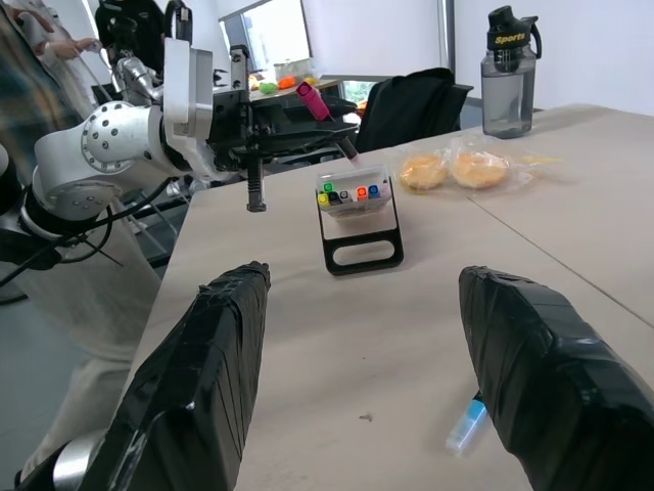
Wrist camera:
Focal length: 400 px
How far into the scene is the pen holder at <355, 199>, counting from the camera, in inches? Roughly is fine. I'd estimate 15 inches.
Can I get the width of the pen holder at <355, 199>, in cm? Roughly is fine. Around 8 centimeters, I'd say.
